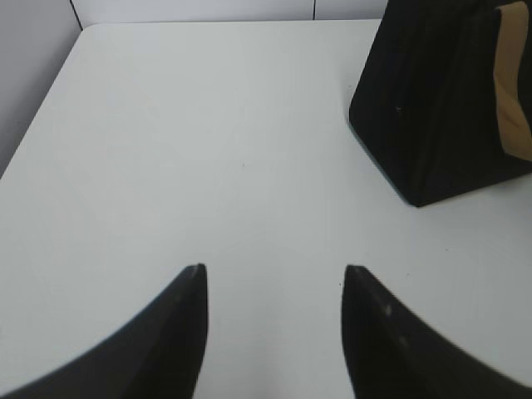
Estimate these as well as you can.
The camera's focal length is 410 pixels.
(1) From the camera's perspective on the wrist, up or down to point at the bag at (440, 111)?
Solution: up
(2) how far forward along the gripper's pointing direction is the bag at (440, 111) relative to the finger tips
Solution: 0.238 m
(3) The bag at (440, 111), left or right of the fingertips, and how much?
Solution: 0.138 m to the right
